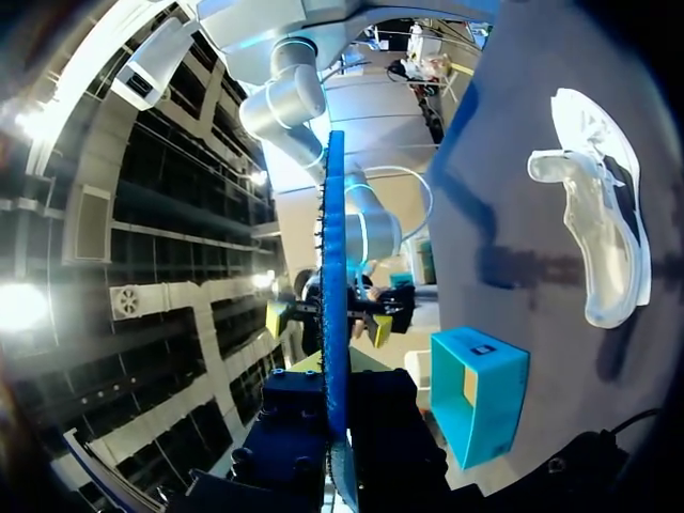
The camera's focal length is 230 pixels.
Prompt: Depth reading at the point at (300,313) (cm)?
Response: 27.3 centimeters.

Prompt: Which has the lower depth value, the point at (384,352) or the point at (186,226)?
Response: The point at (384,352).

Prompt: the point at (441,188) further from lens than the point at (456,330)
Return a boolean.
Response: True

Prompt: Work out how far the point at (387,352) is from the camera's viewpoint. Use cm.
Response: 245.1 centimeters.

Prompt: Depth to the point at (444,289), please. Use cm.
Response: 89.5 centimeters.

Prompt: Find the real distance, not the image one, between the point at (186,226) and the point at (444,289). Use cm.
Response: 500.3 centimeters.

Prompt: Estimate, in the real 3D scene, the distance from the point at (387,352) to the point at (441,188). Use cm.
Response: 215.5 centimeters.

Prompt: Can you measure the point at (300,313) to the point at (384,352) (cm)?
Response: 245.9 centimeters.

